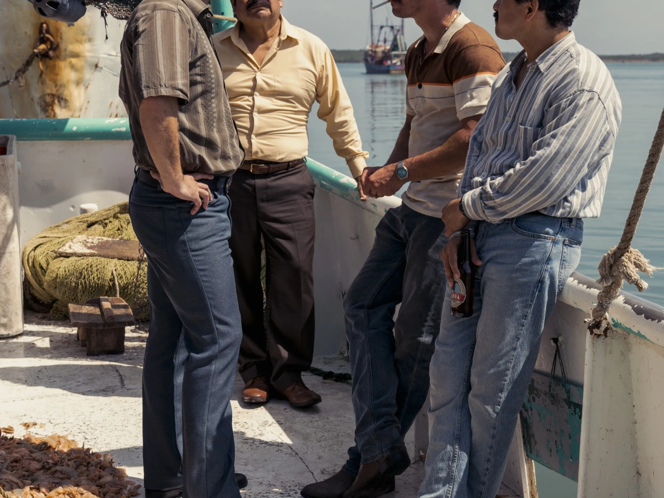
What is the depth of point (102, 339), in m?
5.105
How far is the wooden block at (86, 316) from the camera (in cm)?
521.5
